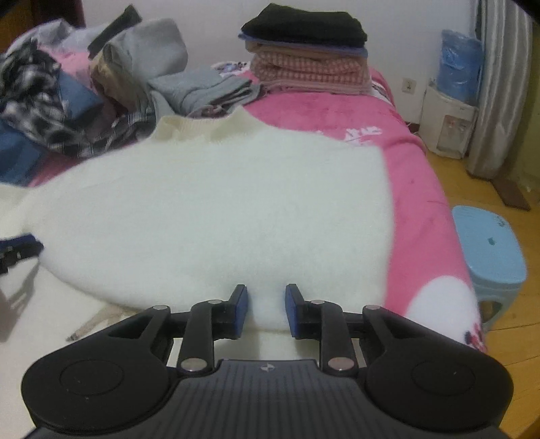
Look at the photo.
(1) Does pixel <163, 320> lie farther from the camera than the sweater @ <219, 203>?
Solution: No.
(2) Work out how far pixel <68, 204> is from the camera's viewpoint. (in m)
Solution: 0.257 metres.
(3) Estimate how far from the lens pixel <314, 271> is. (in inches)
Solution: 6.1 inches.
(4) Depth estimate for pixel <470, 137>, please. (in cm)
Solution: 103.5 centimetres.
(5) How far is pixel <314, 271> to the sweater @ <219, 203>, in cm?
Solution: 10.5 centimetres.
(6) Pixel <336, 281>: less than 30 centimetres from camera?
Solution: Yes.
